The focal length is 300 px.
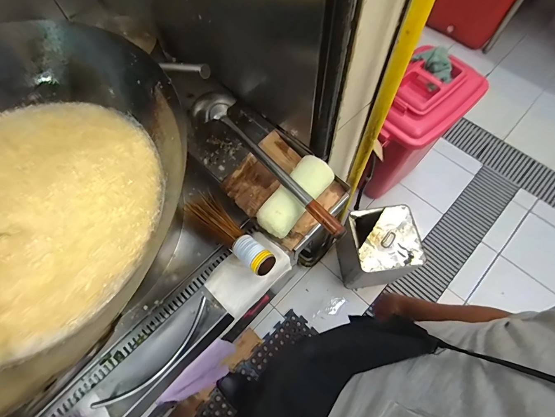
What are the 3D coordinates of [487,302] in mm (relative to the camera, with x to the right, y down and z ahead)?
(927, 416, 1338)

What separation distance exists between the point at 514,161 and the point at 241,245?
1713 millimetres

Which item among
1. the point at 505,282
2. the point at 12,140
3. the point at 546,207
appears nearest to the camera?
the point at 12,140

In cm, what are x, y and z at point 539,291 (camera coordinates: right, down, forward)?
(115.0, 36.3, 133.3)

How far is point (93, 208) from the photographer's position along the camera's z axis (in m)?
0.548

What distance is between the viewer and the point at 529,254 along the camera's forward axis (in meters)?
1.397

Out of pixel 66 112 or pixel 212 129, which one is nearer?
pixel 66 112

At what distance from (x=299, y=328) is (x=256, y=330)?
0.609ft

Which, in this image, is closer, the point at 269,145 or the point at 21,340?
the point at 21,340

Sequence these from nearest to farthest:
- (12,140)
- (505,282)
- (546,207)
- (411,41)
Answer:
(411,41) < (12,140) < (505,282) < (546,207)

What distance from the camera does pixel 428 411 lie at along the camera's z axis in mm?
211

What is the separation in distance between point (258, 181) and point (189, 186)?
0.194 meters

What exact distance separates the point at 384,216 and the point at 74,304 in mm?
993

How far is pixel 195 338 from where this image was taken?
0.568 m

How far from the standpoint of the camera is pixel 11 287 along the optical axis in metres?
0.504

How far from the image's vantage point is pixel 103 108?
2.119 ft

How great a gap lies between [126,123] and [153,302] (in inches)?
15.07

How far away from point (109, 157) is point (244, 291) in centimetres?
37.2

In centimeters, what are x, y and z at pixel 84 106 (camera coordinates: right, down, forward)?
(-41.3, -21.7, 64.8)

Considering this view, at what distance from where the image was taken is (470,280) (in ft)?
4.556

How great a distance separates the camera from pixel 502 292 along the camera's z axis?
1354 millimetres

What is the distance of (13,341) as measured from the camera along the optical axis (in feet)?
1.503

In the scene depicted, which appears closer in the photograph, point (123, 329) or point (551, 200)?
point (123, 329)
